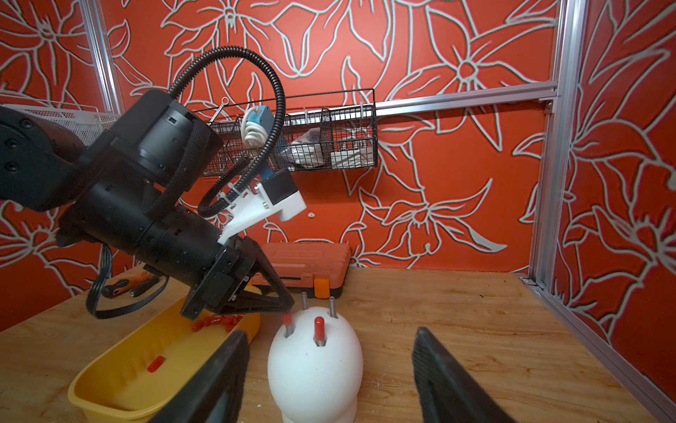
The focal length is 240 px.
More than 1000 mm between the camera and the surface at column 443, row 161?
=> No.
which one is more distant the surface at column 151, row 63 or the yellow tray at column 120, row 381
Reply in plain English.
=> That's the surface at column 151, row 63.
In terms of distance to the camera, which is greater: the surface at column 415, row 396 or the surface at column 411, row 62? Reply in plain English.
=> The surface at column 411, row 62 lies farther out.
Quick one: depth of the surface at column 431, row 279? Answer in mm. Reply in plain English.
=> The camera is 579 mm from the surface at column 431, row 279.
